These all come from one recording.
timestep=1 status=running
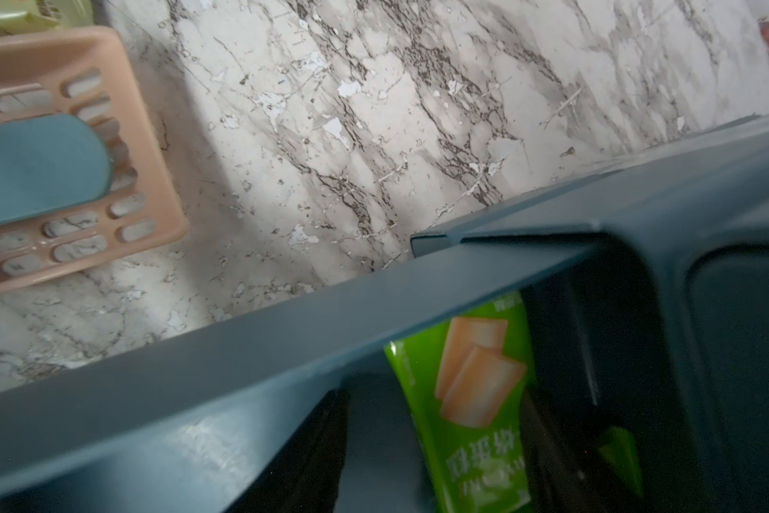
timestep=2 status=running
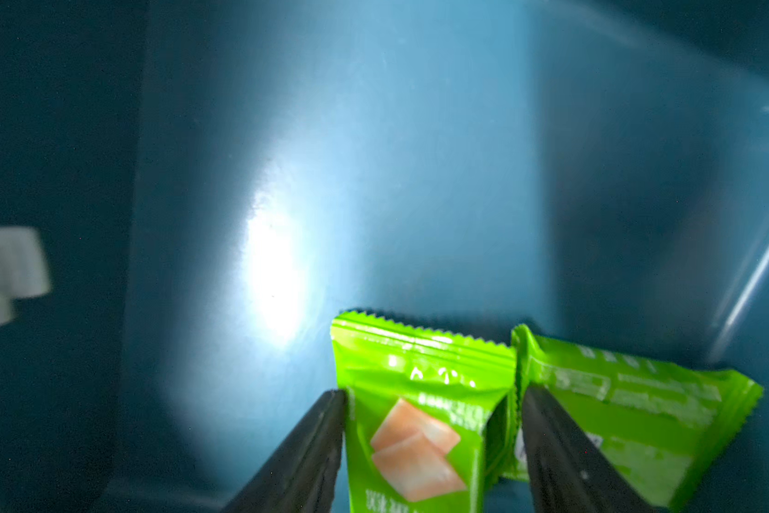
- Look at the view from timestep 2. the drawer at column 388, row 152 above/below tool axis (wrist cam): 3 inches up
